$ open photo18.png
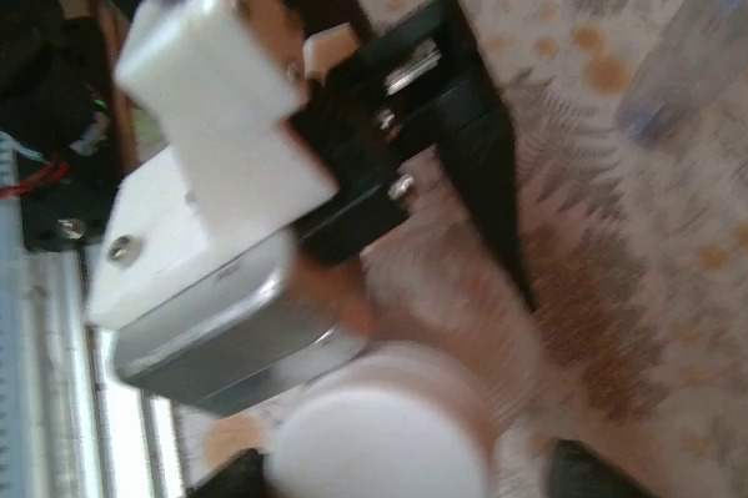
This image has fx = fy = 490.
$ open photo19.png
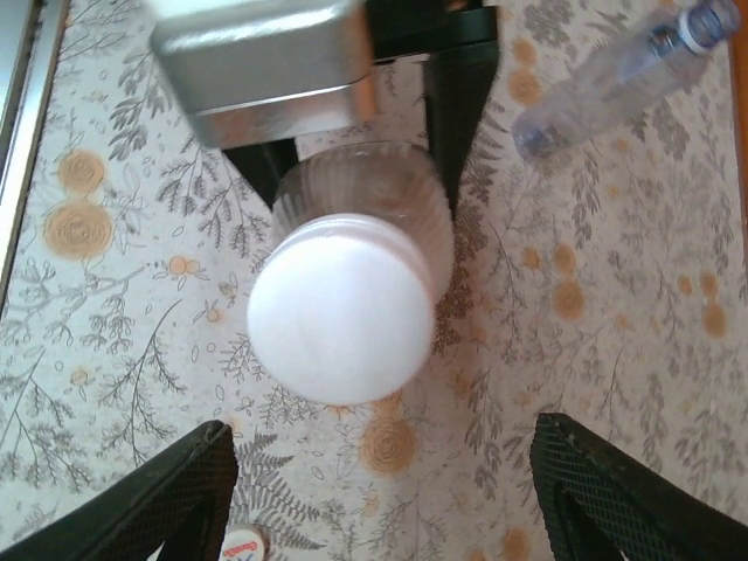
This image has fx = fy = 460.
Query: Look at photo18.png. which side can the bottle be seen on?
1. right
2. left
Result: 1
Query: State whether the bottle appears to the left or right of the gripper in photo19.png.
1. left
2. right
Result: 2
